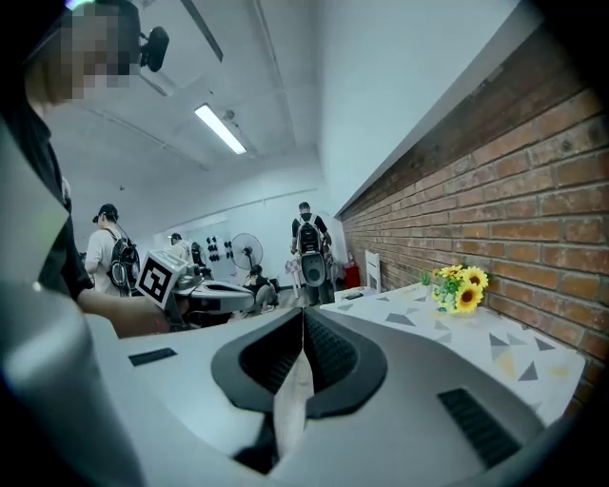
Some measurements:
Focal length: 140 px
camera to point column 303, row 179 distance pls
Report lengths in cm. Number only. 297
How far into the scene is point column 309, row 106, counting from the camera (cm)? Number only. 177
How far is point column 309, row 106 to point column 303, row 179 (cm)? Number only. 144
